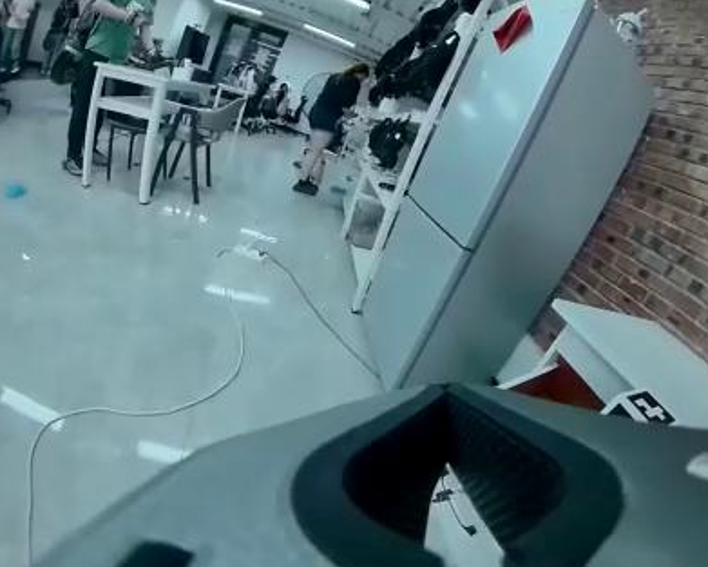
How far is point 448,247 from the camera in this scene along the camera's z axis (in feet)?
2.487

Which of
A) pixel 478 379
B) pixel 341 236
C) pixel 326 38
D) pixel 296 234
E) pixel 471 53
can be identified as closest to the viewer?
pixel 471 53

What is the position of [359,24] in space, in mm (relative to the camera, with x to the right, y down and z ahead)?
(-210, -4161, 3405)

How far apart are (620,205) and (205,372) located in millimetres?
1618

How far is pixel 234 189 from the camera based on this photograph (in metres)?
2.315

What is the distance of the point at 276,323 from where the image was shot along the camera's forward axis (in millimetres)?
1242

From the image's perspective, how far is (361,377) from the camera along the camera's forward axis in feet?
3.658

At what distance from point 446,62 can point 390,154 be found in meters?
0.525

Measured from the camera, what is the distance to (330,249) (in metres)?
1.994

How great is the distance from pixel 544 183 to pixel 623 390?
589 mm

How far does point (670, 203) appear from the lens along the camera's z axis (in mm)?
479

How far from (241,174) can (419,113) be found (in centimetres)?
215.3

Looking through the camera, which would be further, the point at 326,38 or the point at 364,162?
the point at 326,38

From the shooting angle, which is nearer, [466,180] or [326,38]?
[466,180]

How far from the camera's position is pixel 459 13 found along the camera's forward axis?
3.149 ft

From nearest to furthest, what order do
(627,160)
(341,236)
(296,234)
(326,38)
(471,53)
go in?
(627,160) < (471,53) < (296,234) < (341,236) < (326,38)

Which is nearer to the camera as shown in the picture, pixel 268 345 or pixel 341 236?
pixel 268 345

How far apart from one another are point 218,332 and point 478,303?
98.5 centimetres

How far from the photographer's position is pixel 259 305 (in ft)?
4.268

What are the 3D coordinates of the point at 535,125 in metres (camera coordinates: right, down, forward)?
(0.437, -0.401, 0.513)

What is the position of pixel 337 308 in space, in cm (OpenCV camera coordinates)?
(-8.6, 13.1, 145.6)

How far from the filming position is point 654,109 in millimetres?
491

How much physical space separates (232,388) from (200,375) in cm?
11.8
